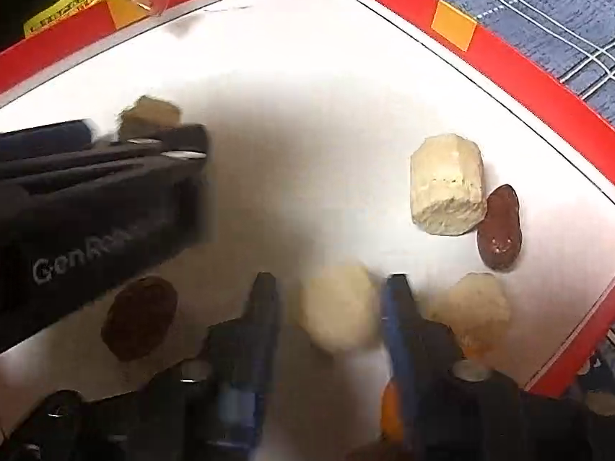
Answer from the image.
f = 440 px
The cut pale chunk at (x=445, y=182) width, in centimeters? 2.5 cm
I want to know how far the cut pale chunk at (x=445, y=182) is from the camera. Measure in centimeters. 14.0 cm
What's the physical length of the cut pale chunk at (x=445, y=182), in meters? 0.035 m
